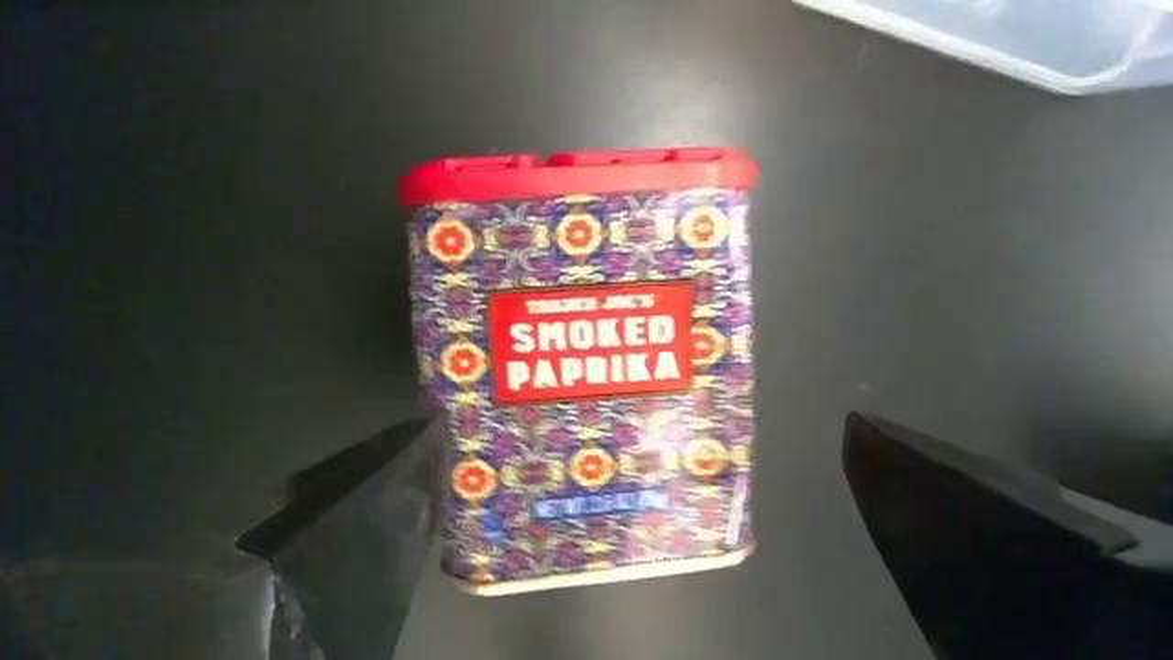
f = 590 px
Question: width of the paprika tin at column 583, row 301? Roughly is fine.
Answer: Roughly 6 cm.

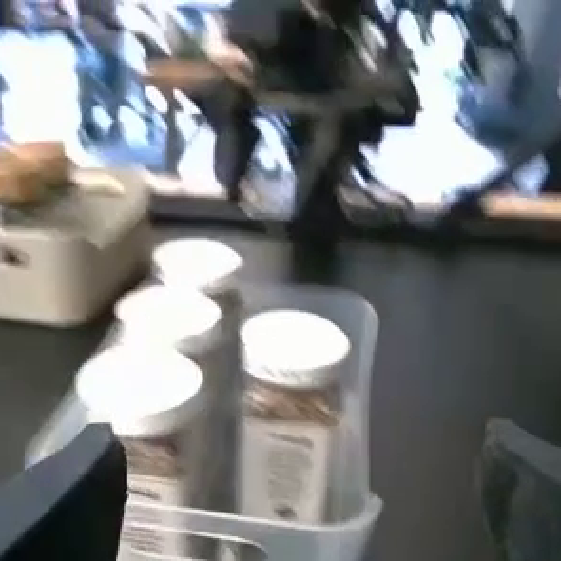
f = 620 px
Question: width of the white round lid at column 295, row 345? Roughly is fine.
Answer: Roughly 5 cm.

